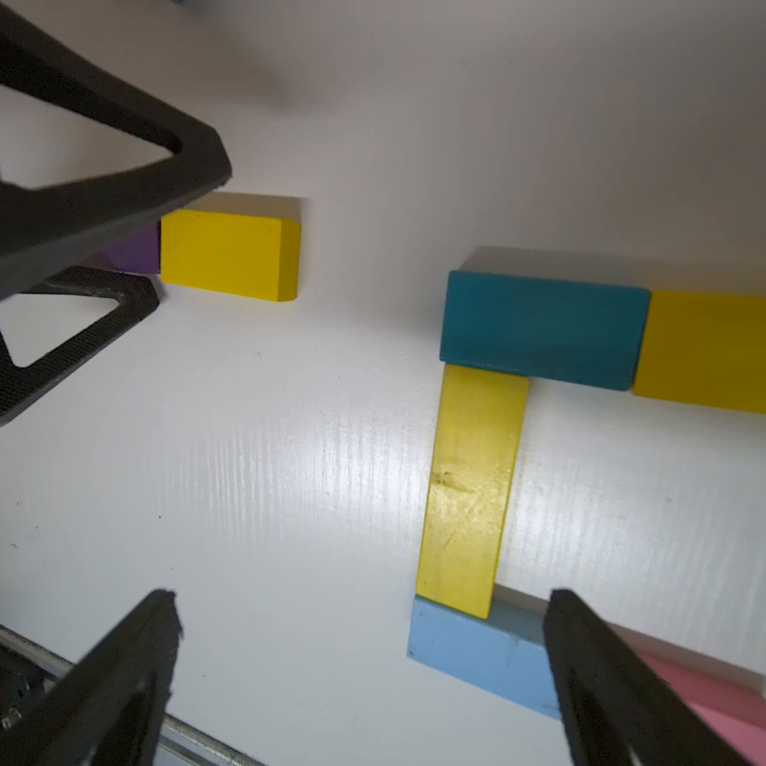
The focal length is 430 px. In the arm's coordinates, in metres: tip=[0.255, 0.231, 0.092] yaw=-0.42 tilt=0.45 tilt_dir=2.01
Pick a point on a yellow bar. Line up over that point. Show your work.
Yellow bar: at (468, 491)
Going straight down, the gripper lands at: (425, 486)
Error right in the picture ≈ 0.016 m
Error up in the picture ≈ 0.001 m
Picture right, in the arm's axes = (cos(yaw), sin(yaw)) = (cos(-0.42), sin(-0.42)) = (0.913, -0.408)
Picture up, in the arm's axes = (-sin(yaw), cos(yaw)) = (0.408, 0.913)
Move = error right × picture right + error up × picture up = 0.016 × (0.913, -0.408) + 0.001 × (0.408, 0.913) = (0.015, -0.006) m
New position = tip + move = (0.255, 0.231) + (0.015, -0.006) = (0.270, 0.225) m
Length of the move = √(0.015² + (-0.006)²) = 0.016 m
Lined up before moving (within 0.02 m)? 0.016 < 0.02, so yes
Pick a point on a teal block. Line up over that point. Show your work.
Teal block: at (539, 329)
Going straight down, the gripper lands at: (425, 486)
Error right in the picture ≈ 0.036 m
Error up in the picture ≈ 0.058 m
Picture right, in the arm's axes = (cos(yaw), sin(yaw)) = (cos(-0.42), sin(-0.42)) = (0.913, -0.408)
Picture up, in the arm's axes = (-sin(yaw), cos(yaw)) = (0.408, 0.913)
Move = error right × picture right + error up × picture up = 0.036 × (0.913, -0.408) + 0.058 × (0.408, 0.913) = (0.057, 0.038) m
New position = tip + move = (0.255, 0.231) + (0.057, 0.038) = (0.312, 0.269) m
Length of the move = √(0.057² + 0.038²) = 0.069 m
Lined up before moving (within 0.02 m)? 0.069 ≥ 0.02, so no
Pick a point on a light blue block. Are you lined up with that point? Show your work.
Light blue block: at (473, 648)
Going straight down, the gripper lands at: (425, 486)
Error right in the picture ≈ 0.021 m
Error up in the picture ≈ -0.057 m
Picture right, in the arm's axes = (cos(yaw), sin(yaw)) = (cos(-0.42), sin(-0.42)) = (0.913, -0.408)
Picture up, in the arm's axes = (-sin(yaw), cos(yaw)) = (0.408, 0.913)
Move = error right × picture right + error up × picture up = 0.021 × (0.913, -0.408) + (-0.057) × (0.408, 0.913) = (-0.004, -0.061) m
New position = tip + move = (0.255, 0.231) + (-0.004, -0.061) = (0.251, 0.170) m
Length of the move = √((-0.004)² + (-0.061)²) = 0.061 m
Lined up (within 0.02 m)? 0.061 ≥ 0.02, so no
